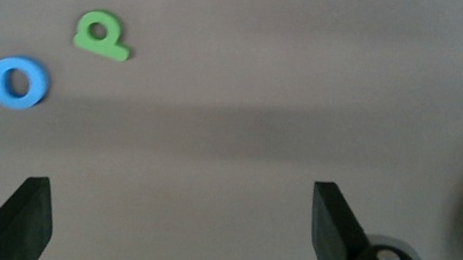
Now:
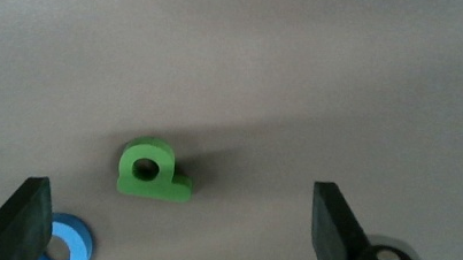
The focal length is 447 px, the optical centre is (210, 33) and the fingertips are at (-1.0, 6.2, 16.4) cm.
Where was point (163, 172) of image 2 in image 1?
[110, 37]
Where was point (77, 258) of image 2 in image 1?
[35, 89]
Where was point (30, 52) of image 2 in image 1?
out of view
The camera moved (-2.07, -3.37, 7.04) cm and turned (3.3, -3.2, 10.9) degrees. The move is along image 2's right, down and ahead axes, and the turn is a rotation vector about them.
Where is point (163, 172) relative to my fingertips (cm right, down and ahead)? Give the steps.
Same point in image 1: (110, 37)
Lens distortion: small
Corrected for the turn = (110, 37) rotated by (-3.3, 3.2, -10.9) degrees = (140, 79)
Disparity in y = 79 - 172 = -93 px
Pixels from centre = 79 - 33 = 46 px
Depth = (focal length * move down - pixels from centre * move ahead) / disparity = (447 * (-3.37) - 46 * 7.04) / (-93) = (-1506.39 - 323.84) / (-93) = -1830.23 / (-93) = 19.7 cm
Right of the camera = (x - centre x) * depth / focal length = (163 - 210) * 19.7 / 447 = -2.1 cm
Down from the camera = (y - centre y) * depth / focal length = (172 - 33) * 19.7 / 447 = 6.1 cm
Offset = (right, down, depth) - fingertips = (-2.1, 6.1, 19.7) - (-1.0, 6.2, 16.4) = (-1.1, -0.1, 3.3) cm
Between the fingers? no
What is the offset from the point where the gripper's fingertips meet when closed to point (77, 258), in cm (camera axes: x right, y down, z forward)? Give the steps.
Same point in image 1: (35, 89)
Lens distortion: small
Corrected for the turn = (35, 89) rotated by (-3.3, 3.2, -10.9) degrees = (77, 143)
Disparity in y = 143 - 258 = -115 px
Pixels from centre = 143 - 33 = 110 px
Depth = (focal length * move down - pixels from centre * move ahead) / disparity = (447 * (-3.37) - 110 * 7.04) / (-115) = (-1506.39 - 774.4) / (-115) = -2280.79 / (-115) = 19.8 cm
Right of the camera = (x - centre x) * depth / focal length = (77 - 210) * 19.8 / 447 = -5.9 cm
Down from the camera = (y - centre y) * depth / focal length = (258 - 33) * 19.8 / 447 = 10.0 cm
Offset = (right, down, depth) - fingertips = (-5.9, 10.0, 19.8) - (-1.0, 6.2, 16.4) = (-4.9, 3.8, 3.4) cm
Between the fingers? no
